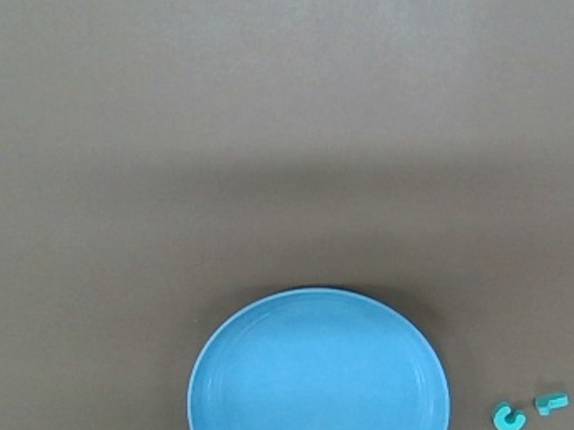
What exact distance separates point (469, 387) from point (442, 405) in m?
0.035

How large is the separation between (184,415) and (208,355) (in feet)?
0.232

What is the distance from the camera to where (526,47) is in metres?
0.436

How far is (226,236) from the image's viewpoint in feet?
1.598

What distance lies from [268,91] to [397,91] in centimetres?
9.0

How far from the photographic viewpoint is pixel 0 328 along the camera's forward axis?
521mm

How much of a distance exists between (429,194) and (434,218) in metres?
0.018

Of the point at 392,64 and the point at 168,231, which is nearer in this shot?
the point at 392,64

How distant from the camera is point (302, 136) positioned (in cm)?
46.5

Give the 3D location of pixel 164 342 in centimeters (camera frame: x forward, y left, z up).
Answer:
(51.1, 9.3, -9.9)

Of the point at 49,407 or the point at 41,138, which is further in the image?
the point at 49,407

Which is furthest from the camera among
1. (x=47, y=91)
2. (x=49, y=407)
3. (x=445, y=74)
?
(x=49, y=407)

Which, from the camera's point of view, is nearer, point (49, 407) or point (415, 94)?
point (415, 94)

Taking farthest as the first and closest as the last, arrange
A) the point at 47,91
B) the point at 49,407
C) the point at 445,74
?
the point at 49,407
the point at 47,91
the point at 445,74

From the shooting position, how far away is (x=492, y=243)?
18.46 inches

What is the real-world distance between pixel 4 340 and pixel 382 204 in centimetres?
31.1

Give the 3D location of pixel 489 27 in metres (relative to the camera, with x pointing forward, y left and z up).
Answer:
(0.435, -0.139, 0.128)

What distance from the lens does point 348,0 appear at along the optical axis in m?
0.441

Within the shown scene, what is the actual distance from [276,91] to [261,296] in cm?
15.3

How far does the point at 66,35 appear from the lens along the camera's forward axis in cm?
46.4

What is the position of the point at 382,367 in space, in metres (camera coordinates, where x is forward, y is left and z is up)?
(0.494, -0.074, -0.118)

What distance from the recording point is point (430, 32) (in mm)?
440

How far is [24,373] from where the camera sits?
1.732 ft
